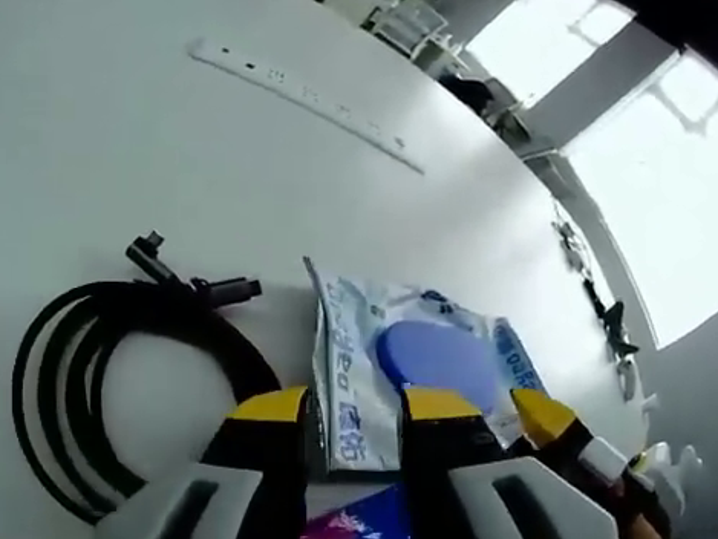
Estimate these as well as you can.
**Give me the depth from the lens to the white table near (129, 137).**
Estimated at 0.149 m.

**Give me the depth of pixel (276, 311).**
Estimated at 0.164 m.

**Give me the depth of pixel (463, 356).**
Estimated at 0.222 m.

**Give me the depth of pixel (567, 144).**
Estimated at 2.141 m.

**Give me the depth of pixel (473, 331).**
Estimated at 0.251 m.

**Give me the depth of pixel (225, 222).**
Estimated at 0.170 m.

